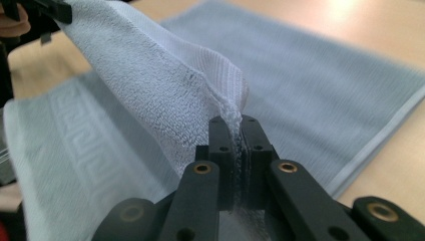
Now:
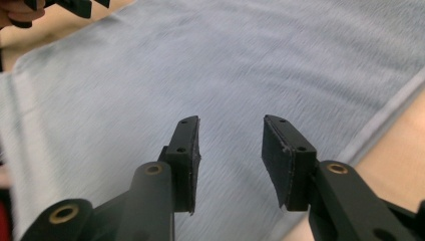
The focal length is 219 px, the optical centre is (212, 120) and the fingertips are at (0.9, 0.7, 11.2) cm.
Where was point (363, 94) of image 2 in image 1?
[336, 146]
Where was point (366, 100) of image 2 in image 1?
[338, 152]
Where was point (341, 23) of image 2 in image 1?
[322, 77]
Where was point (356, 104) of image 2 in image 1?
[329, 155]
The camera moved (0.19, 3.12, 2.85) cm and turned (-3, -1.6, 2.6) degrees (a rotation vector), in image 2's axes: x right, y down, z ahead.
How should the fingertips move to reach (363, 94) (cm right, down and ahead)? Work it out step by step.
In image 1: (336, 146)
Lens distortion: small
Corrected for the turn = (336, 146) rotated by (3, 1.6, -2.6) degrees = (344, 129)
Shift in y = 129 - 94 = 35 px
Pixels from centre = 129 - 120 = 9 px
Depth = (focal length * move down - pixels from centre * move ahead) / shift = (219 * 3.12 - 9 * 2.85) / 35 = (683.28 - 25.65) / 35 = 657.63 / 35 = 18.8 cm
Right of the camera = (x - centre x) * depth / focal length = (363 - 212) * 18.8 / 219 = 13.0 cm
Down from the camera = (y - centre y) * depth / focal length = (94 - 120) * 18.8 / 219 = -2.2 cm
Offset = (right, down, depth) - fingertips = (13.0, -2.2, 18.8) - (0.9, 0.7, 11.2) = (12.1, -2.9, 7.6) cm
Is that point where the fingertips would close? no
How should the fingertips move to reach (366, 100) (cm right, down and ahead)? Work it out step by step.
In image 1: (338, 152)
Lens distortion: small
Corrected for the turn = (338, 152) rotated by (3, 1.6, -2.6) degrees = (347, 135)
Shift in y = 135 - 100 = 35 px
Pixels from centre = 135 - 120 = 15 px
Depth = (focal length * move down - pixels from centre * move ahead) / shift = (219 * 3.12 - 15 * 2.85) / 35 = (683.28 - 42.75) / 35 = 640.53 / 35 = 18.3 cm
Right of the camera = (x - centre x) * depth / focal length = (366 - 212) * 18.3 / 219 = 12.9 cm
Down from the camera = (y - centre y) * depth / focal length = (100 - 120) * 18.3 / 219 = -1.7 cm
Offset = (right, down, depth) - fingertips = (12.9, -1.7, 18.3) - (0.9, 0.7, 11.2) = (12.0, -2.4, 7.1) cm
Is that point where the fingertips would close? no
